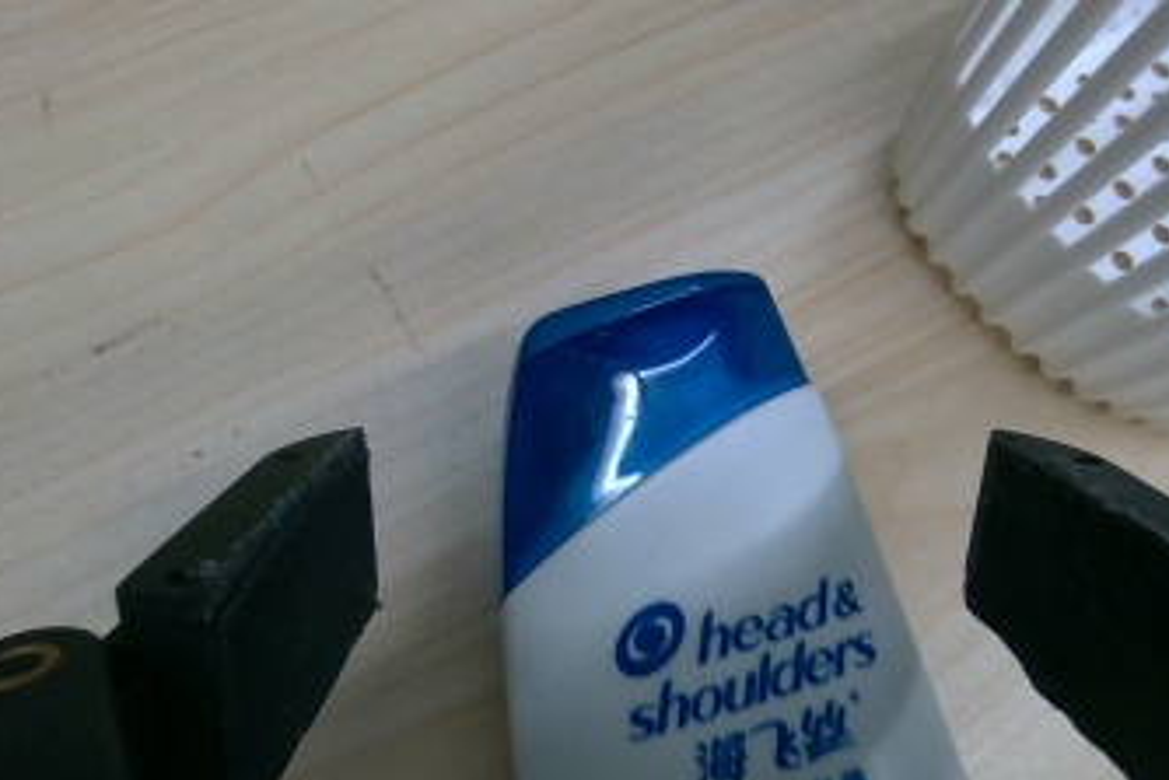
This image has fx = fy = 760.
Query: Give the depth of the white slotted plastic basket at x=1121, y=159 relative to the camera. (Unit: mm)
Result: 101 millimetres
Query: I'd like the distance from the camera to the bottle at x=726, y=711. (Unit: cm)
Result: 9.3 centimetres
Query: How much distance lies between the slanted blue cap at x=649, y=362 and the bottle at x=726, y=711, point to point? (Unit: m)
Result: 0.047 metres
